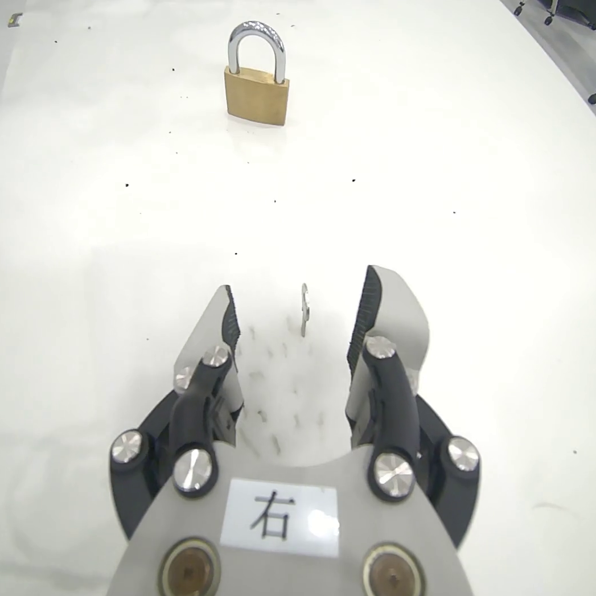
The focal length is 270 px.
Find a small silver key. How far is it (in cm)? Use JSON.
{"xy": [305, 310], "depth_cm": 15.9}
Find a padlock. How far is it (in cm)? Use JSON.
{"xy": [256, 97], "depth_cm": 19.2}
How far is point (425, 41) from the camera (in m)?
0.269
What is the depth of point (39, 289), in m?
0.152
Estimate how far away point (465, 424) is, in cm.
15.1
